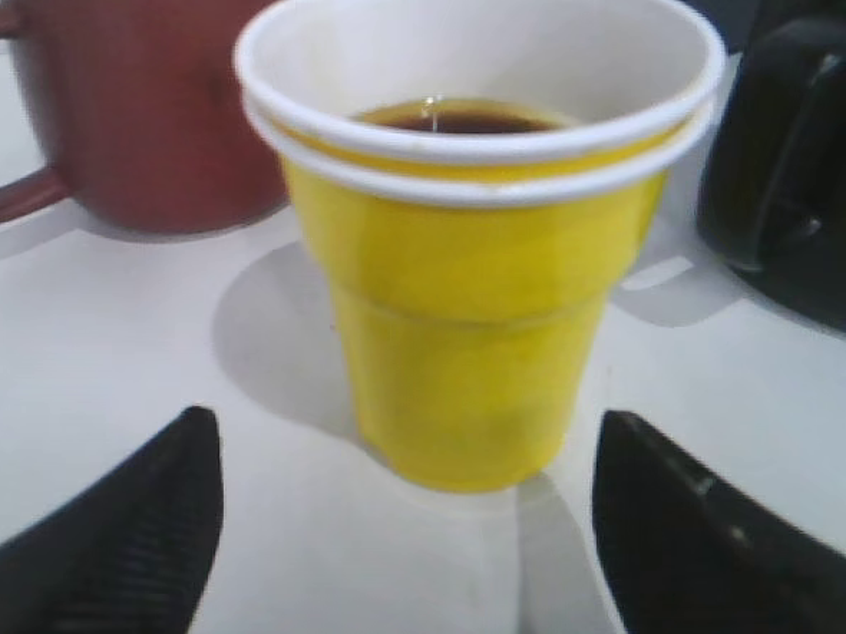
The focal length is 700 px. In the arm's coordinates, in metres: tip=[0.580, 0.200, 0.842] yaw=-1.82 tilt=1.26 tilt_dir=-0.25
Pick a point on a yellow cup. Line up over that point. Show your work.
Yellow cup: at (481, 281)
Going straight down, the gripper lands at: (403, 480)
Offset right in the picture ≈ 0.010 m
Offset up in the picture ≈ 0.001 m
Picture right, in the arm's axes = (cos(yaw), sin(yaw)) = (cos(-1.82), sin(-1.82)) = (-0.247, -0.969)
Picture up, in the arm's axes = (-sin(yaw), cos(yaw)) = (0.969, -0.247)
Move = offset right × picture right + offset up × picture up = 0.010 × (-0.247, -0.969) + 0.001 × (0.969, -0.247) = (-0.002, -0.010) m
Goal = tip + move = (0.580, 0.200) + (-0.002, -0.010) = (0.578, 0.190) m
Distance to move = √((-0.002)² + (-0.010)²) = 0.010 m
Lined up to begin with (within 0.02 m)? 0.010 < 0.02, so yes
